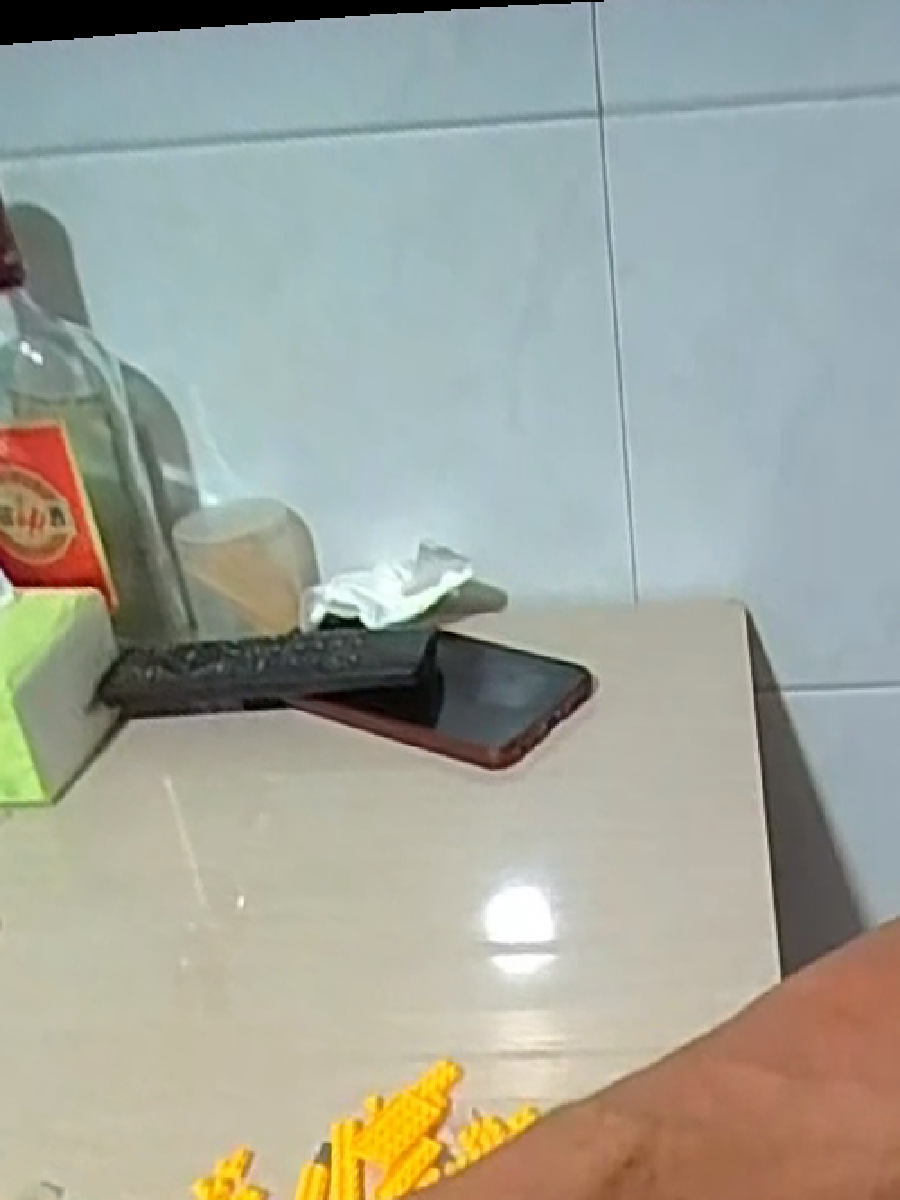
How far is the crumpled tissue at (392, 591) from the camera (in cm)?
66.1
